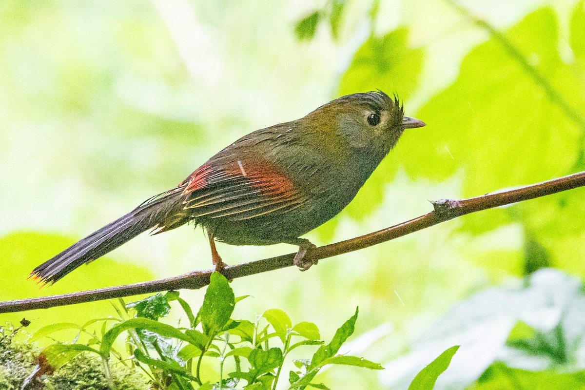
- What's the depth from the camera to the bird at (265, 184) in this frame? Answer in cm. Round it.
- Estimated at 33 cm.
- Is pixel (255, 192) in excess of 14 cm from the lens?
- yes
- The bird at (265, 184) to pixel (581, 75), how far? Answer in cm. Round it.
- 16 cm or so.
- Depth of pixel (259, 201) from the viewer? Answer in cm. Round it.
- Approximately 33 cm.
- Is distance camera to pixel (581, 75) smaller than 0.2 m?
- no
